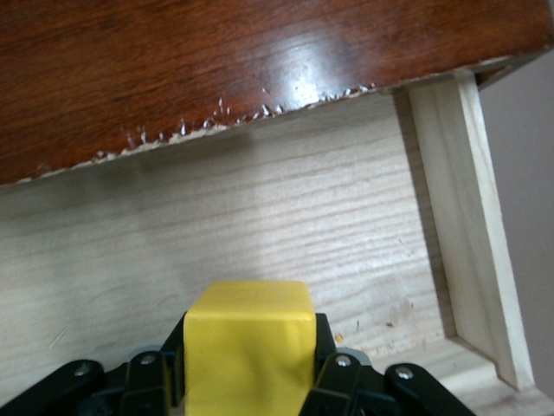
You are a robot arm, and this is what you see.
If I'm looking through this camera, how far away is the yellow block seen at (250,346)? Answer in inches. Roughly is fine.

5 inches

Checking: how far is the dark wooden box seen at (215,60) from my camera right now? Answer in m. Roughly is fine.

0.13 metres

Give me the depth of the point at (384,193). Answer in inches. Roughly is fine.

9 inches

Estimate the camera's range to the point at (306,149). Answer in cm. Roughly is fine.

21 centimetres

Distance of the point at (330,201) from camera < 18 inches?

yep

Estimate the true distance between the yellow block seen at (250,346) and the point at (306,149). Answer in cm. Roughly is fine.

13 centimetres

